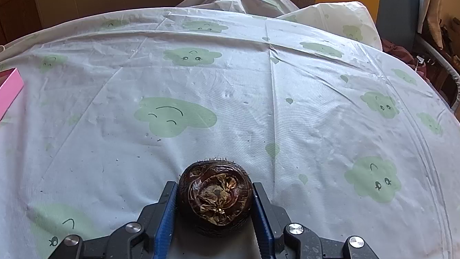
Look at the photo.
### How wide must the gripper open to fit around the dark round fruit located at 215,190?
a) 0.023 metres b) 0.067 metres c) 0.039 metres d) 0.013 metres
c

